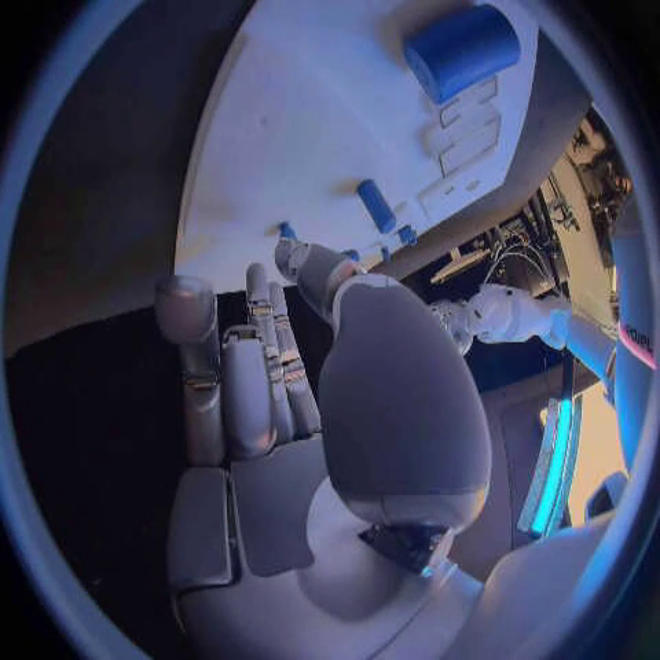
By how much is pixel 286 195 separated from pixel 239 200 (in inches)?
1.48

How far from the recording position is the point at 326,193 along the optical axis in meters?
0.15

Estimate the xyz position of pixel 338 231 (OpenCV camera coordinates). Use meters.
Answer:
(0.016, -0.095, 0.216)

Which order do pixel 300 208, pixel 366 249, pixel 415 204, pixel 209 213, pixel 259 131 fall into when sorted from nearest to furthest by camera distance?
pixel 259 131, pixel 209 213, pixel 300 208, pixel 415 204, pixel 366 249

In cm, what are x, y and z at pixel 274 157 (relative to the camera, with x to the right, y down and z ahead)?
(-3.3, -8.7, 9.6)

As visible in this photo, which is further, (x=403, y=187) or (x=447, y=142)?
(x=403, y=187)

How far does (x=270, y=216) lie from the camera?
0.473 feet

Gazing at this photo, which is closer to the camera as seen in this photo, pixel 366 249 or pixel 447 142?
pixel 447 142

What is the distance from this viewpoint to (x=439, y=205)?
224 millimetres

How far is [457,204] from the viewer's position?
23.7cm

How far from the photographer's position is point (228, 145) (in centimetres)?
7.4

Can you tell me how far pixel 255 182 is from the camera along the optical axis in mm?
107

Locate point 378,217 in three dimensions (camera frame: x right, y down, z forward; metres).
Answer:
(0.041, -0.069, 0.132)

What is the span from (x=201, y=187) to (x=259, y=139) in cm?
4.3

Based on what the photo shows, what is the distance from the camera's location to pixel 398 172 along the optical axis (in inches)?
5.84

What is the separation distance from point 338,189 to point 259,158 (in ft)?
0.26

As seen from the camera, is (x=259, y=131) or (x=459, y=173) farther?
(x=459, y=173)

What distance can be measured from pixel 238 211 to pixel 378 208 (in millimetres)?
109

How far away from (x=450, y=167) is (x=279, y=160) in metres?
0.16

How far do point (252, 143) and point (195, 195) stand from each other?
4.5cm

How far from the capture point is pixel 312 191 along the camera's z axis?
13.9 centimetres

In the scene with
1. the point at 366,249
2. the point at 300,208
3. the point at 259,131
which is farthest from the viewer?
the point at 366,249

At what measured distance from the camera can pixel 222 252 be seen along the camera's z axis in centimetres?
15.1
